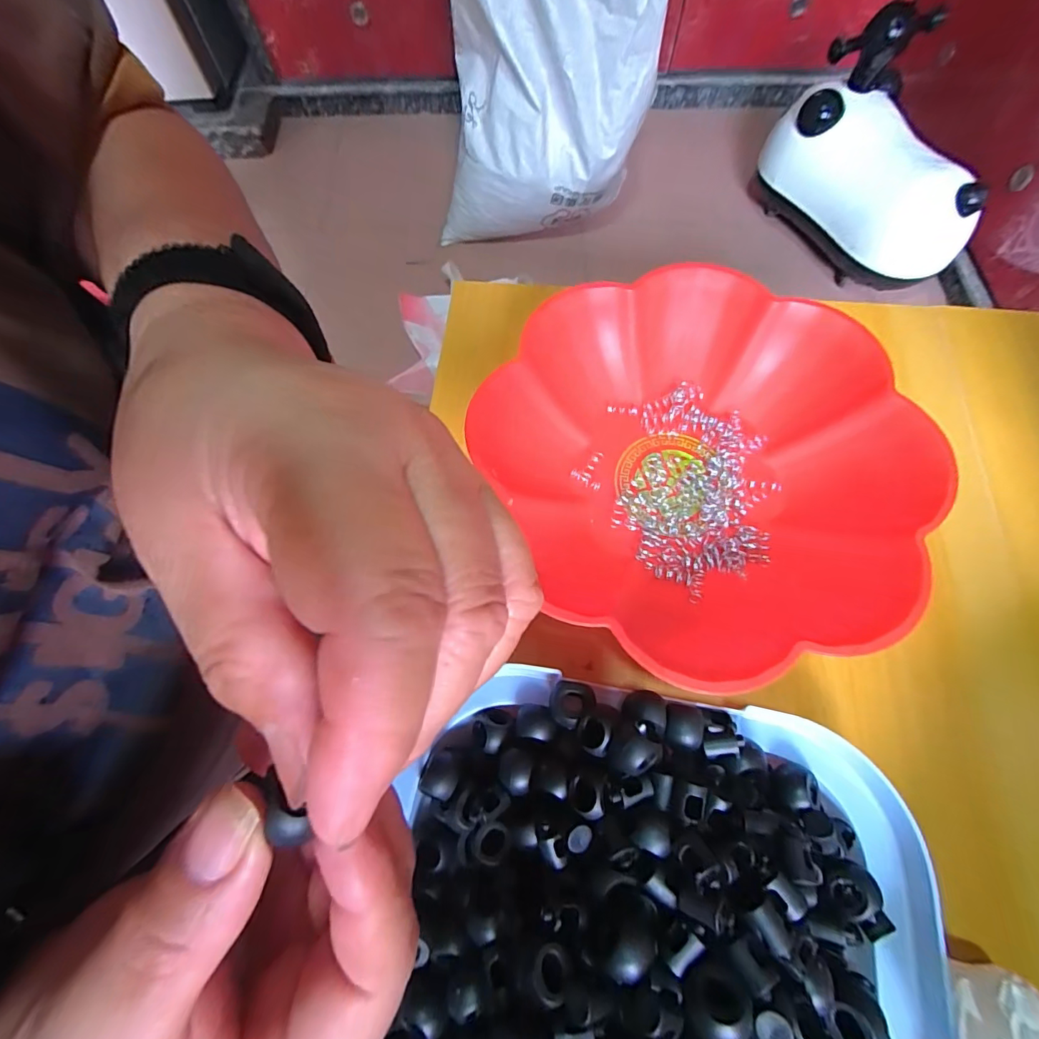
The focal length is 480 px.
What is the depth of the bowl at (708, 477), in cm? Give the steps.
Edges: (473, 464), (956, 464)
True size ≈ 23.6 cm
Size in pixels = 956 - 473 = 483 px
Distance = focal length · true size / size in pixels = 480 · 23.6 / 483 = 23.5 cm
